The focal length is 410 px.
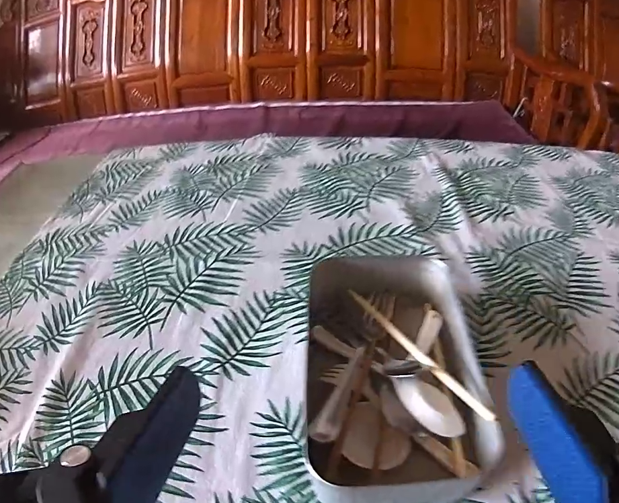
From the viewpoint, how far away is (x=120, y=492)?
0.072m

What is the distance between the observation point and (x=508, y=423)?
0.277m

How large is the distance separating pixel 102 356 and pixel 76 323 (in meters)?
0.062

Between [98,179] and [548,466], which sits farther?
[98,179]

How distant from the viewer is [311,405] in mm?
274

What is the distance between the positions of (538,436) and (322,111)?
1.163 metres

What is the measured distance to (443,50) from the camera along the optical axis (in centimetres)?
118.3

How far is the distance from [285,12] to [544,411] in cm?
136.6

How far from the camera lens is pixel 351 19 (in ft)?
3.853

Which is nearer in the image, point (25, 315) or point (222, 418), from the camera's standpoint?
point (222, 418)

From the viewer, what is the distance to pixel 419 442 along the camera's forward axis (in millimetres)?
263

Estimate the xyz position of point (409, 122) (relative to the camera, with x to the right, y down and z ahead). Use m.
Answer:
(0.268, -0.355, 1.068)

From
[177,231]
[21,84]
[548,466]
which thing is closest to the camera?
[548,466]

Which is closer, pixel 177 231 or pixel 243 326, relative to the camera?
pixel 243 326

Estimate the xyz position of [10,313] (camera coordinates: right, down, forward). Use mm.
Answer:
(-360, 71, 396)

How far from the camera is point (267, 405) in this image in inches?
12.20

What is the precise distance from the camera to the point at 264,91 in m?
1.295

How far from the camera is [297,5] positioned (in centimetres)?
116.7

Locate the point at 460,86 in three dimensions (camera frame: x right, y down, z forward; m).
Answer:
(0.485, -0.549, 1.224)

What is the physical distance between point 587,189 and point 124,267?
27.33 inches

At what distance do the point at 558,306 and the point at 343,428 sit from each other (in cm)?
26.7

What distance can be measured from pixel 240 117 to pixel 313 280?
92.4 centimetres

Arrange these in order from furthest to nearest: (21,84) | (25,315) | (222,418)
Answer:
(21,84), (25,315), (222,418)
